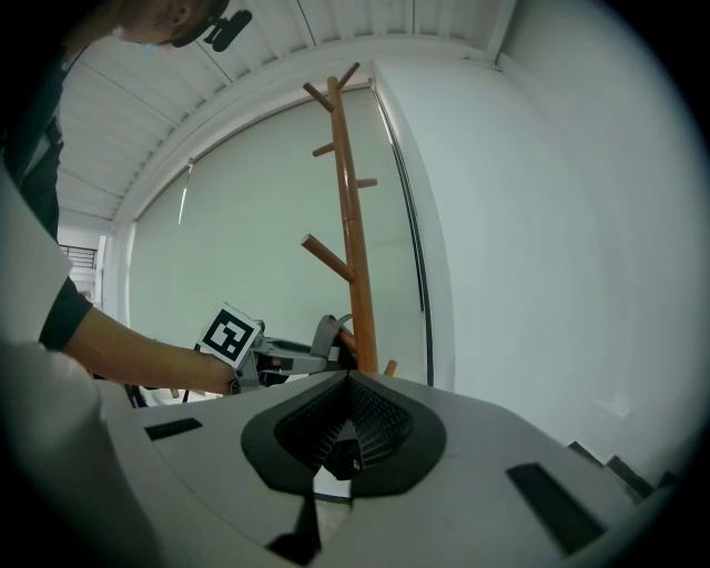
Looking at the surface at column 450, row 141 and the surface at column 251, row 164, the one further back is the surface at column 251, row 164.
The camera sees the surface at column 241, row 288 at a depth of 869 mm.
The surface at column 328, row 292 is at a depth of 781 mm.
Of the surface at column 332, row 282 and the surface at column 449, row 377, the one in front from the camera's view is the surface at column 449, row 377.
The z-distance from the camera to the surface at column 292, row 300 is 814 mm.
